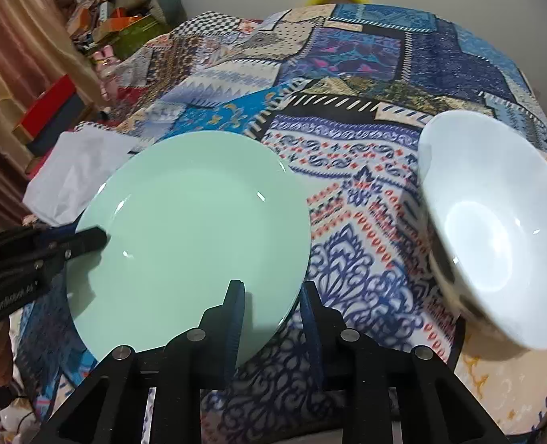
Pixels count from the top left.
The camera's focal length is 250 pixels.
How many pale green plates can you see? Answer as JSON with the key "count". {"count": 1}
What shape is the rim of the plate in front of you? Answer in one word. Round
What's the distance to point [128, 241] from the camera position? Around 0.16 m.
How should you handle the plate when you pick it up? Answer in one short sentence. Grip it gently but firmly by the rim so it doesn't slip or chip.
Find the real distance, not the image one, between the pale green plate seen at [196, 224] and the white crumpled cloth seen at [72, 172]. About 0.55 m, straight-line.
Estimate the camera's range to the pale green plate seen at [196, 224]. I'd estimate 0.16 m.
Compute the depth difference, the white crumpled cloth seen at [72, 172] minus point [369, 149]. Looks like 0.30 m.
